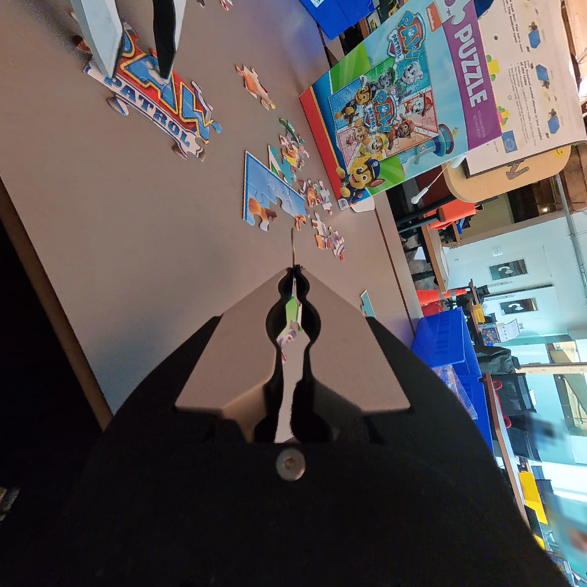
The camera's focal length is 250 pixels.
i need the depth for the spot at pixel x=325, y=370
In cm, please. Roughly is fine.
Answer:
around 7 centimetres
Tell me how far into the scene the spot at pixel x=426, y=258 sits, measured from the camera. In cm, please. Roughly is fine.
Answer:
around 201 centimetres
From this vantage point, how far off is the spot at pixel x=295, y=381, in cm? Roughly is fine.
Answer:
around 23 centimetres
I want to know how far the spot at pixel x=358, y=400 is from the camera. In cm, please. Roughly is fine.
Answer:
around 7 centimetres
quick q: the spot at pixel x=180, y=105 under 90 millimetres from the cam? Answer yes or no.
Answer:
no
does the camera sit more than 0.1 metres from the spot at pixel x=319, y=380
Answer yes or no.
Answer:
no
